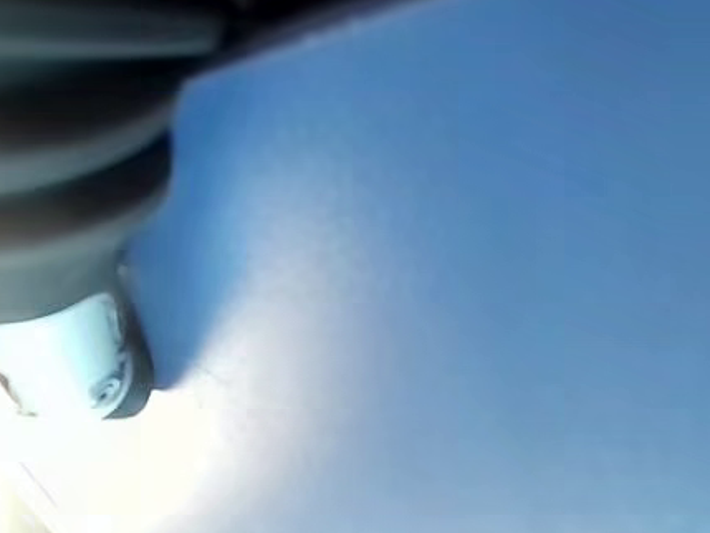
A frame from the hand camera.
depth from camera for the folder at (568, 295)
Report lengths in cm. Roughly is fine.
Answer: 6 cm
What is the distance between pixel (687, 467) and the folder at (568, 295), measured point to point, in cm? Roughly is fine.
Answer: 3 cm
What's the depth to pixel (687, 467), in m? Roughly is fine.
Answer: 0.06 m
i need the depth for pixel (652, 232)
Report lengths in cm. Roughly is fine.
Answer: 5 cm
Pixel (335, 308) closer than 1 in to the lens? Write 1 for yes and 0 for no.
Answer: 0
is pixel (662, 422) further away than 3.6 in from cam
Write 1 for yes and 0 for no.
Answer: 0
